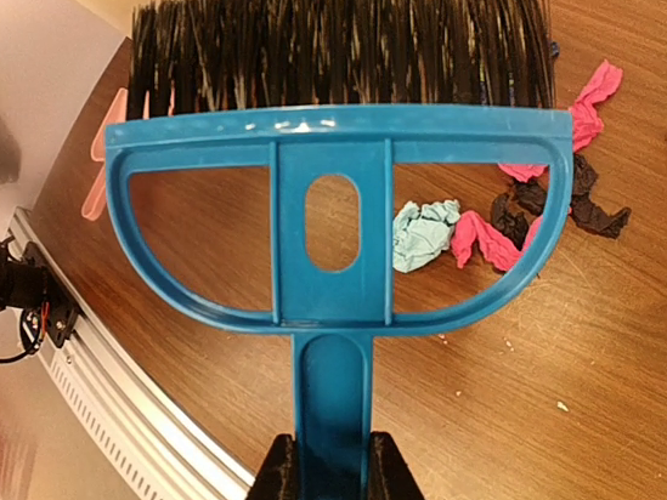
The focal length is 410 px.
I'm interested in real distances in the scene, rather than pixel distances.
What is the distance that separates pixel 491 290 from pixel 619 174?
0.26 m

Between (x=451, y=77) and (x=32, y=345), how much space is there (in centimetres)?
60.9

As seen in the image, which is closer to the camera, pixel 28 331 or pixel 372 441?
pixel 372 441

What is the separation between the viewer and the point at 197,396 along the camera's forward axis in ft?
1.17

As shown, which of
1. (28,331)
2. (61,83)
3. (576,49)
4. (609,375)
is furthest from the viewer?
(61,83)

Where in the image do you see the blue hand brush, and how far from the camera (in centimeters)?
(338, 140), 8.1 centimeters

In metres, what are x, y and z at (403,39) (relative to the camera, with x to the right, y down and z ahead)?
(0.015, -0.044, 0.078)

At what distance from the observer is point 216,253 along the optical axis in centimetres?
38.1

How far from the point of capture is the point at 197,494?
332mm

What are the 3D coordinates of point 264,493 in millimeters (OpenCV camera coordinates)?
(-13, 47, 69)

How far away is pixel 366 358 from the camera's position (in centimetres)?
8.8

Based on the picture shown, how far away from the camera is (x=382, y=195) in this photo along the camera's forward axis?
3.27 inches

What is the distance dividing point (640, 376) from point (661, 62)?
0.26m

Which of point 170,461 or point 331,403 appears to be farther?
point 170,461

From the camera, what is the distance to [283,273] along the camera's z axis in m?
0.09

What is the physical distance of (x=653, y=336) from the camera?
8.95 inches

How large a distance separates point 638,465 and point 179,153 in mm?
331

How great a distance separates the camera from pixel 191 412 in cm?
35.4
